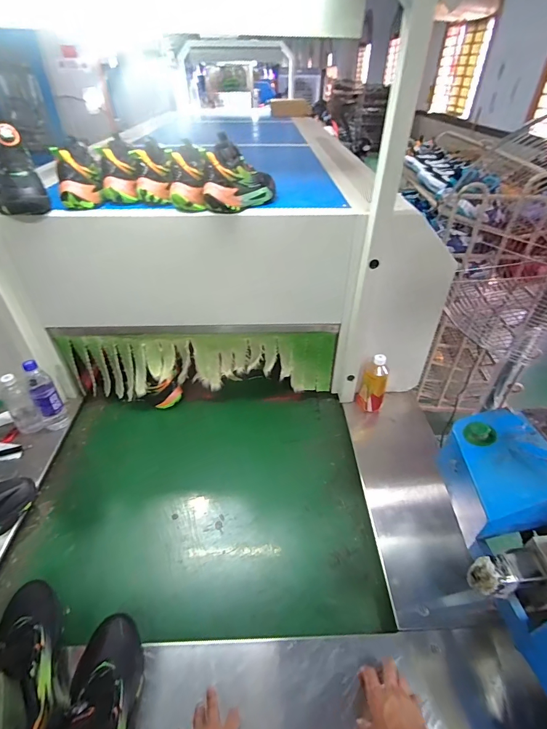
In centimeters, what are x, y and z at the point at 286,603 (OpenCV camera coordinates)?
(2.5, 47.4, 72.5)

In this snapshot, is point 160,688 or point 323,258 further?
point 323,258

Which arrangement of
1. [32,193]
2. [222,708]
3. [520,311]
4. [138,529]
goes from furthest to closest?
[520,311]
[138,529]
[32,193]
[222,708]

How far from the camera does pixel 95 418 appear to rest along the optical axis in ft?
3.462

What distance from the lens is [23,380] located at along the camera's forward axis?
0.895m

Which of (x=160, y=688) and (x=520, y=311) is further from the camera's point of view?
(x=520, y=311)

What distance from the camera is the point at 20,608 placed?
2.043 feet

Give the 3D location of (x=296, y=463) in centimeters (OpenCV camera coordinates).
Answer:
(6.3, 26.9, 99.3)

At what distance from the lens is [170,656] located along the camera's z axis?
2.046 feet

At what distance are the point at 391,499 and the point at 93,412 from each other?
84.9 centimetres

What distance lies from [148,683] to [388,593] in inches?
18.23

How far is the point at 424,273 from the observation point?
895 mm

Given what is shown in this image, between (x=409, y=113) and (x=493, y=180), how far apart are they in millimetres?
972

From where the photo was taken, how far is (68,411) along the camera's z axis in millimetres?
1038

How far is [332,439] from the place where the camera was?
1.022m

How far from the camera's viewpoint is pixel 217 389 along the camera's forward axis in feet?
3.565

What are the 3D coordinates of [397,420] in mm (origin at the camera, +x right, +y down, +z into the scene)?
(359, 164, 1060)

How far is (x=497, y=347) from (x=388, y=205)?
3.868 feet

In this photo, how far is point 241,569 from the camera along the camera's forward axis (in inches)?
30.47

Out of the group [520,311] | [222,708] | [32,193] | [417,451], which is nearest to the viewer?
[222,708]

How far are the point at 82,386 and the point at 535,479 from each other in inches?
44.10

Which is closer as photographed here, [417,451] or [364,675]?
[364,675]

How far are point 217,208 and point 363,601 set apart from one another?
862 mm
